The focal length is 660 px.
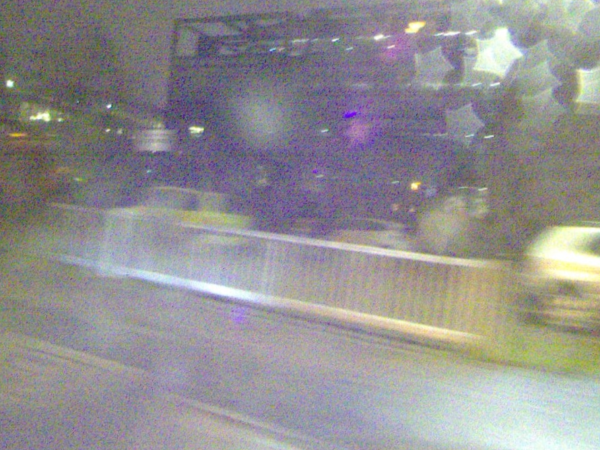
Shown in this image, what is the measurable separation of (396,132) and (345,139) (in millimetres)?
3948

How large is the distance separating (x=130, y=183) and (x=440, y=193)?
102ft

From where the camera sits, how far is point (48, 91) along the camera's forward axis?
184ft

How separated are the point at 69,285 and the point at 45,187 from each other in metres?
6.36

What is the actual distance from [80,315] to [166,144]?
5.32 metres

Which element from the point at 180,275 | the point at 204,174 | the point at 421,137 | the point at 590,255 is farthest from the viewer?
the point at 204,174

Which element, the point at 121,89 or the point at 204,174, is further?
the point at 204,174

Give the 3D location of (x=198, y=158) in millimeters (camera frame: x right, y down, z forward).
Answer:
(-8721, -5419, 56261)

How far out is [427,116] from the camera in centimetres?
4664

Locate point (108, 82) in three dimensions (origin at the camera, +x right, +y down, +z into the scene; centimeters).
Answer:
(-1522, -1086, 5236)

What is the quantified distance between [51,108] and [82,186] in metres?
43.7

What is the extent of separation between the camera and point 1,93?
1902 inches

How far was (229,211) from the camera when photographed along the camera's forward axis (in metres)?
14.5

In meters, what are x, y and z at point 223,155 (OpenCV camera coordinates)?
(-6.44, -5.55, 55.29)

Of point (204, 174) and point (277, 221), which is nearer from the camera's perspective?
point (277, 221)

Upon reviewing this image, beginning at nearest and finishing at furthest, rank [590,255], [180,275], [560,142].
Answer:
1. [590,255]
2. [180,275]
3. [560,142]

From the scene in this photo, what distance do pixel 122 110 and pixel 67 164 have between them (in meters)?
34.0

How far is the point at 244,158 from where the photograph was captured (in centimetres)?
5408

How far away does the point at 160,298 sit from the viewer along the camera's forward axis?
972cm

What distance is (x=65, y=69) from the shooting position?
57.2 meters

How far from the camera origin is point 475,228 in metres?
36.0

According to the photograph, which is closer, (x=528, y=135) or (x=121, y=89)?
(x=528, y=135)

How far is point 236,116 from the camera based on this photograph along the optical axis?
179ft
